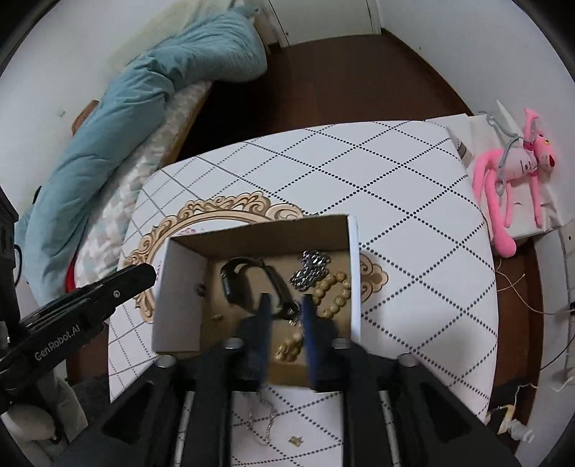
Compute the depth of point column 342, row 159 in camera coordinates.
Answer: 10.0 inches.
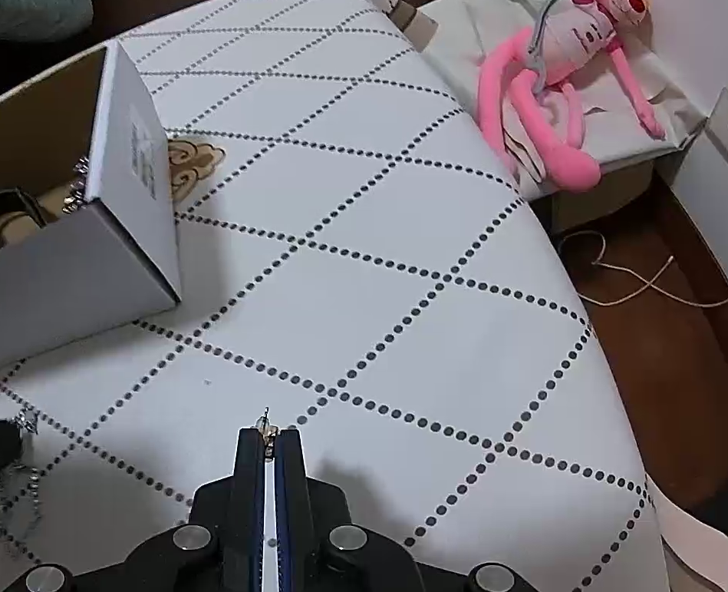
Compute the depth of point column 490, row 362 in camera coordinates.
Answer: 6.6 inches.
